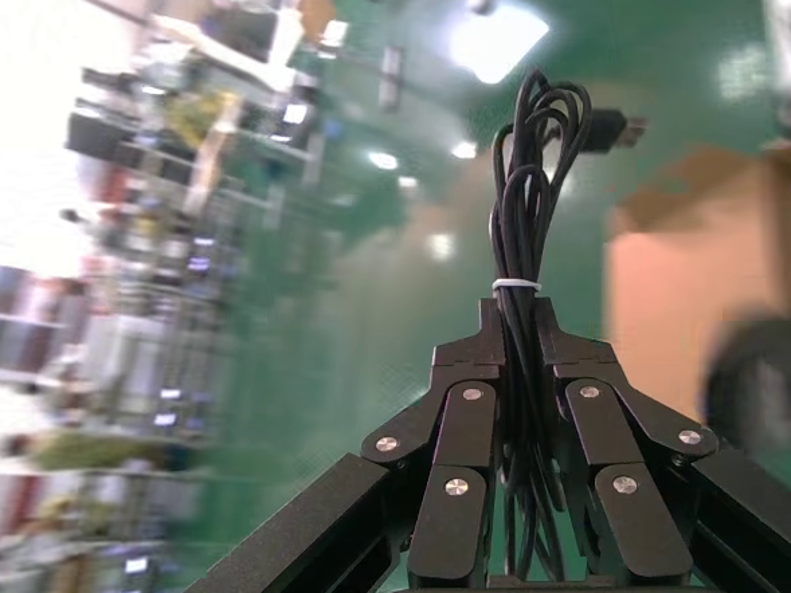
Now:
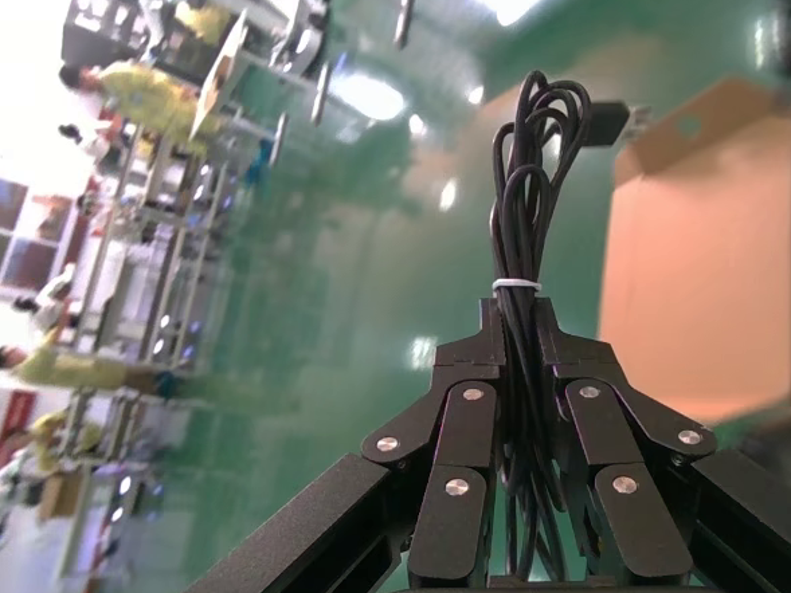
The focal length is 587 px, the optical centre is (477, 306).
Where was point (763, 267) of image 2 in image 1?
[748, 305]
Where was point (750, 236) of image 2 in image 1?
[733, 278]
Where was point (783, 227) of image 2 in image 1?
[761, 268]
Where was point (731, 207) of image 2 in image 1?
[714, 253]
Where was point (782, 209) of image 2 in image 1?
[758, 253]
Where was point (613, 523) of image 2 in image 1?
on the gripper
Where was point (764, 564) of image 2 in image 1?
on the gripper
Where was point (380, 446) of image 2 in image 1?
on the gripper
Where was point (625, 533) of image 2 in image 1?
on the gripper
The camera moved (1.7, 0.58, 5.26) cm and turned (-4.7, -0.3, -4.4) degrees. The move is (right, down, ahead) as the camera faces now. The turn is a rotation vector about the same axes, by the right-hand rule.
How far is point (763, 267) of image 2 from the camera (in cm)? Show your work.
Same point in image 1: (748, 305)
Lens distortion: small
Corrected for the turn = (748, 305) rotated by (4.7, 0.3, 4.4) degrees = (753, 278)
Disparity in y = 278 - 267 = 11 px
Pixels from centre = 278 - 306 = -28 px
Depth = (focal length * move down - pixels from centre * move ahead) / disparity = (587 * 0.58 - (-28) * 5.26) / 11 = (340.46 - (-147.28)) / 11 = 487.74 / 11 = 44.3 cm
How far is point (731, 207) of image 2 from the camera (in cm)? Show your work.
Same point in image 1: (714, 253)
Lens distortion: small
Corrected for the turn = (714, 253) rotated by (4.7, 0.3, 4.4) degrees = (725, 223)
Disparity in y = 223 - 207 = 16 px
Pixels from centre = 223 - 306 = -83 px
Depth = (focal length * move down - pixels from centre * move ahead) / disparity = (587 * 0.58 - (-83) * 5.26) / 16 = (340.46 - (-436.58)) / 16 = 777.04 / 16 = 48.6 cm
